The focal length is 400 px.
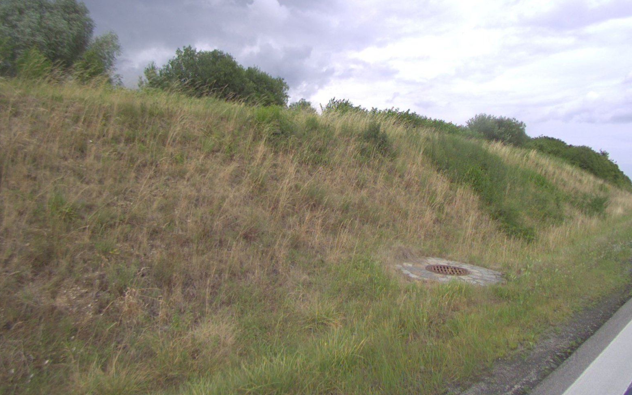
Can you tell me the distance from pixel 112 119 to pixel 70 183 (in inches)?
98.7

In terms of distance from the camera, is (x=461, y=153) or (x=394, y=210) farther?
(x=461, y=153)

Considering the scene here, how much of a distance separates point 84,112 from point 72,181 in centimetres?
211

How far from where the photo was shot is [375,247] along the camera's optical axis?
7689 mm

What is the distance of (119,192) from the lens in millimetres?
6444

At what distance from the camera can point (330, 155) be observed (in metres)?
11.4

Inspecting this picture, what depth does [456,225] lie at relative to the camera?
1147 cm

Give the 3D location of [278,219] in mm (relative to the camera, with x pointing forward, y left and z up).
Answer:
(7827, 721, -403)

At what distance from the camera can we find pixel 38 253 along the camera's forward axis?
5007 millimetres

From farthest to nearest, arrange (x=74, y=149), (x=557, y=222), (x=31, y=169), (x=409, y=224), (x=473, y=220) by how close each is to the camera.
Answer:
(x=557, y=222), (x=473, y=220), (x=409, y=224), (x=74, y=149), (x=31, y=169)

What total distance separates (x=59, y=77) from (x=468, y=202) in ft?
40.3

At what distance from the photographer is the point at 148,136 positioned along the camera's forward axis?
8.13 metres

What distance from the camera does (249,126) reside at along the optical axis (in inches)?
422

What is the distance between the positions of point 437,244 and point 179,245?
5.60 metres

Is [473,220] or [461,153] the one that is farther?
[461,153]

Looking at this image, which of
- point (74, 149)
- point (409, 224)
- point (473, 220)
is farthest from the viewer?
point (473, 220)

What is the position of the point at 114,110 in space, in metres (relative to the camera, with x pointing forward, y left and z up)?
(8.42, 4.20, 1.74)

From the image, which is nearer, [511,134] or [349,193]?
[349,193]

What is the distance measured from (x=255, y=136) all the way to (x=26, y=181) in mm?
5421

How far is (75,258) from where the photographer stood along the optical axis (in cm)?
522

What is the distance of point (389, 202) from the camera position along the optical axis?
10.7 meters

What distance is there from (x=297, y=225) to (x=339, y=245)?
914 mm

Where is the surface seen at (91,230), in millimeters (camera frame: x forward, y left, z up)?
(5613, 3100, -443)
